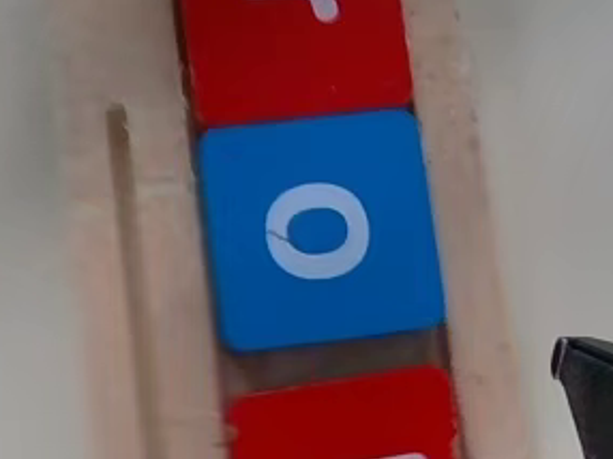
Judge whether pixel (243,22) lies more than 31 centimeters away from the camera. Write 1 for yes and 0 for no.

0

